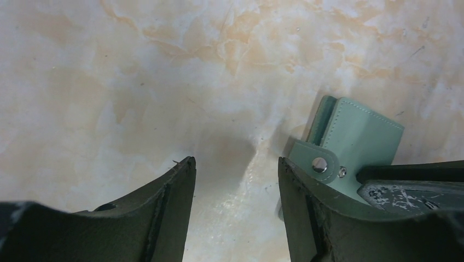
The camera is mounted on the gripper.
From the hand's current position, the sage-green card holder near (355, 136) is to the right.
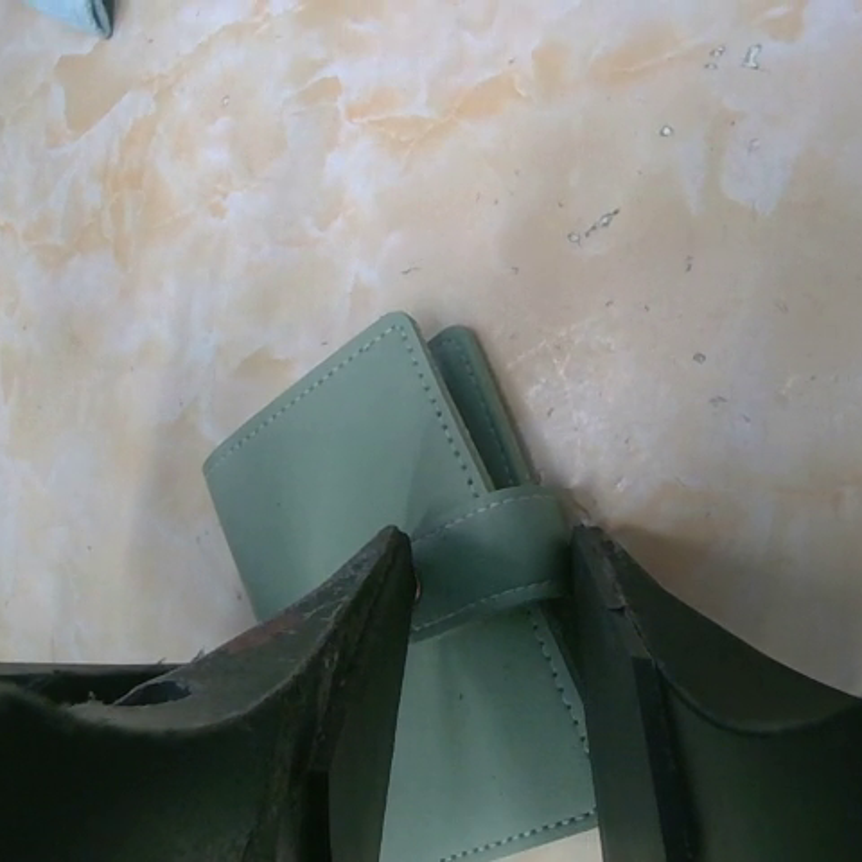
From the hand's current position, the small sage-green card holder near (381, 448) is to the left.
